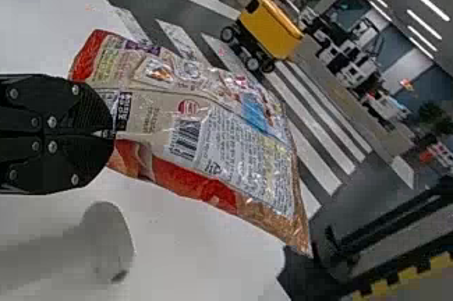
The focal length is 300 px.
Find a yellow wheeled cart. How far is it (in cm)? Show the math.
Position in the image: (264, 32)
Edges: (243, 10), (289, 55)
Apparent span = √((289 - 243)² + (55 - 10)²) = 64 px
True span ≈ 79.1 cm
Depth = focal length · true span / apparent span = 300 · 79.1 / 64 = 370.8 cm
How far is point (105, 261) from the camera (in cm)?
30.9
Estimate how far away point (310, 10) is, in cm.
872.0
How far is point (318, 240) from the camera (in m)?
2.09
